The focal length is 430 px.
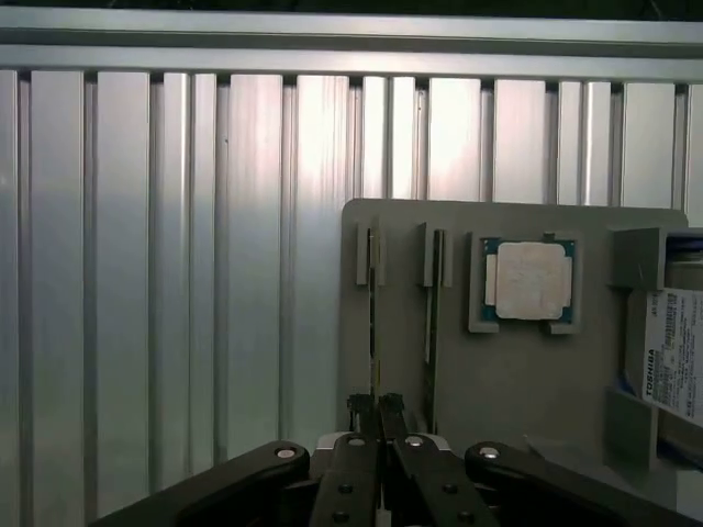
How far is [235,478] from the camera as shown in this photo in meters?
0.09

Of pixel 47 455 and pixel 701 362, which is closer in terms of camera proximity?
pixel 701 362

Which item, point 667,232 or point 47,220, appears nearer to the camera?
point 667,232

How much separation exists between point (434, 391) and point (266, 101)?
0.19 meters

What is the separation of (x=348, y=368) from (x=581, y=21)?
25.2 cm

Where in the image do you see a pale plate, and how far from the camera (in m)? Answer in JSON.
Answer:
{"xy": [494, 379], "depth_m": 0.253}

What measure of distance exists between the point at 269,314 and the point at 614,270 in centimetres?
20.5

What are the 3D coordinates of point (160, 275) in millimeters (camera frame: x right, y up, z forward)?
(-114, -4, 260)

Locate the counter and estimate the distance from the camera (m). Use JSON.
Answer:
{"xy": [165, 275], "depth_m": 0.259}

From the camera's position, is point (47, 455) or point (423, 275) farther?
point (47, 455)

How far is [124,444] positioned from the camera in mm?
260

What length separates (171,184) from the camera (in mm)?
259

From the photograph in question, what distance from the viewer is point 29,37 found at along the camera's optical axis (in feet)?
0.85

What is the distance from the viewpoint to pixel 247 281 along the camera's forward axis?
0.26 m

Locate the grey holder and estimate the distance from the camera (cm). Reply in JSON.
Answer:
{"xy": [516, 373], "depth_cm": 25.3}

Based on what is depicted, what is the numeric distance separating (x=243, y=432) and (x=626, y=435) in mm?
218

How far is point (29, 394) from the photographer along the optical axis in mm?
259

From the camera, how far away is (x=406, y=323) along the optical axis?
0.828ft

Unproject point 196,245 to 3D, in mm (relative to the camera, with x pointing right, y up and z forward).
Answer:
(-92, 14, 259)

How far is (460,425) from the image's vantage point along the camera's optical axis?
25.3 centimetres
